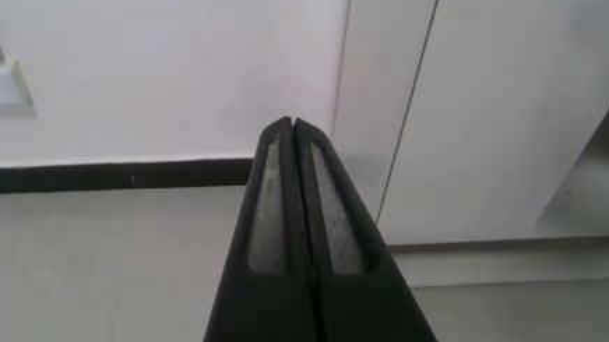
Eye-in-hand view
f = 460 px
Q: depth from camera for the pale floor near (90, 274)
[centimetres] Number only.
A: 66.7
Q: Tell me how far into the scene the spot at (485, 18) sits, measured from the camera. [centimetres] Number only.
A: 39.9
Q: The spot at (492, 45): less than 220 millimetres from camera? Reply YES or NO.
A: NO
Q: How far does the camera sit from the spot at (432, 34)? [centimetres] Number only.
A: 39.9
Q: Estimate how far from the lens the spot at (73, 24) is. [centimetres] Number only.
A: 57.3
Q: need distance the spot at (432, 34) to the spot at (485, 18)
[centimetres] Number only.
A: 4.6
